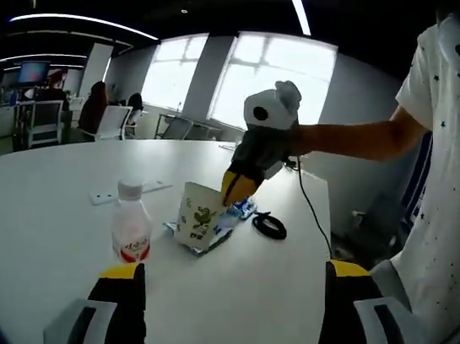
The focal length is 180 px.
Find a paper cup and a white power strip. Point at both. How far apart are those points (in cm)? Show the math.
Paper cup: pixel (201, 206), depth ≈ 22.1 cm
White power strip: pixel (98, 198), depth ≈ 37.5 cm
Gap in the image plane ≈ 32.6 cm
Depth gap = 37.5 - 22.1 = 15.4 cm
Distance = sqrt(gap in the image plane^2 + depth gap^2) = sqrt(32.6^2 + 15.4^2) = 36.1 cm
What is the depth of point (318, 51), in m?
1.865
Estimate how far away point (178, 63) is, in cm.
300.2
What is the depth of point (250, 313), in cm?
24.7
